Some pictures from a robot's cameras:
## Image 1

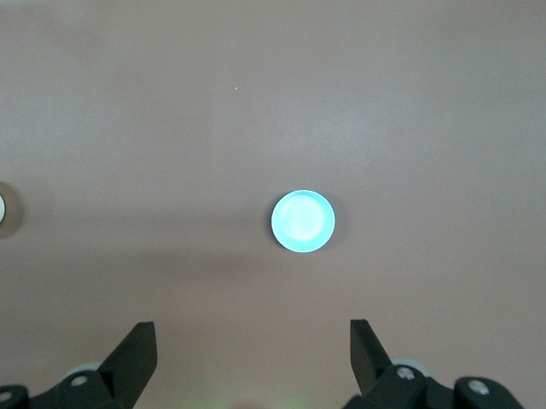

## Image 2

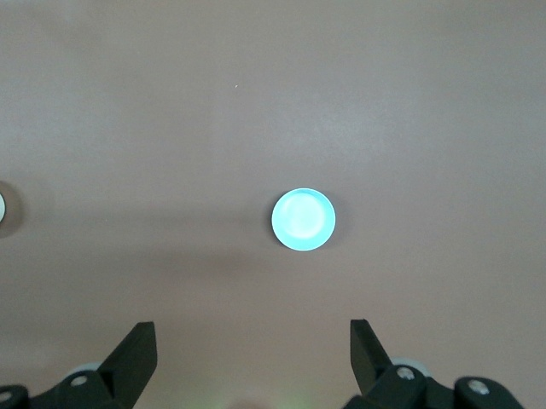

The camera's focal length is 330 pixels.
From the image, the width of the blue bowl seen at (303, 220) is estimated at 0.123 m.
